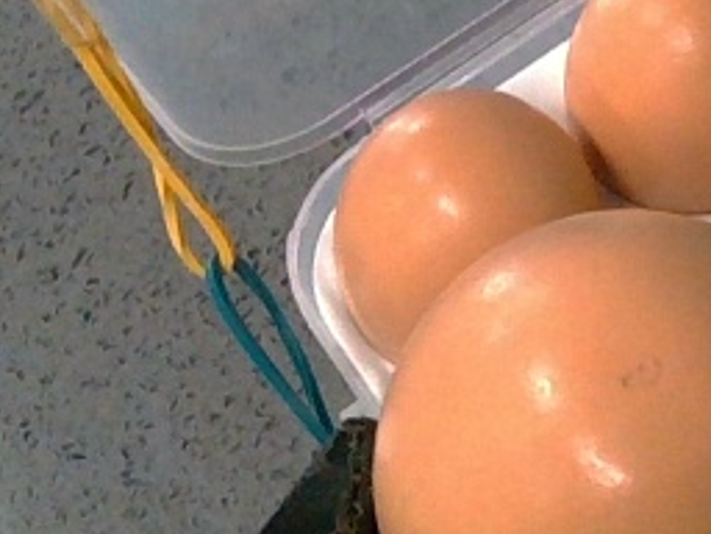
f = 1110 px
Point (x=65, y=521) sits 21.4cm from the camera.
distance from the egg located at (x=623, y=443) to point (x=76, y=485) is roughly 16.2cm
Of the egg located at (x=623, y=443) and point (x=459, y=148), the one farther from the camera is point (x=459, y=148).
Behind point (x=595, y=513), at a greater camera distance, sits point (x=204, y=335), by 15.0cm.
